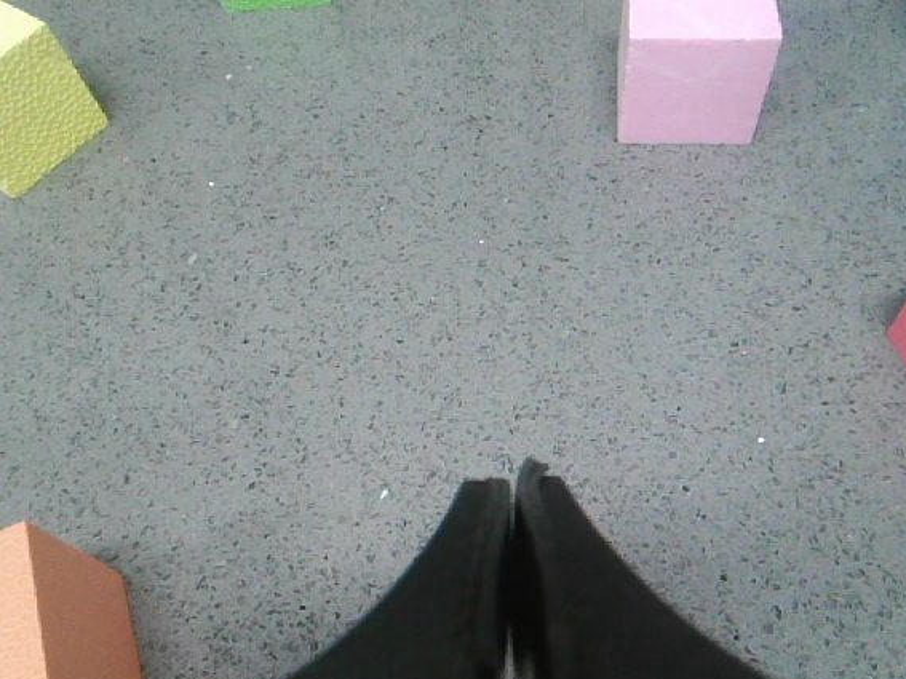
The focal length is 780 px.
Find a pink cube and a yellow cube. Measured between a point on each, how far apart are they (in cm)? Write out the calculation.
Pink cube: at (695, 56), depth ≈ 33.1 cm
Yellow cube: at (50, 112), depth ≈ 37.1 cm
Gap in the image plane ≈ 29.4 cm
Depth gap = 37.1 - 33.1 = 4.0 cm
Distance = √(gap in the image plane² + depth gap²) = √(29.4² + 4.0²) = 29.7 cm
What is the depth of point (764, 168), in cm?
36.4
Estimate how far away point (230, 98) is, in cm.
40.6
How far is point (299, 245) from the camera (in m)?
0.354
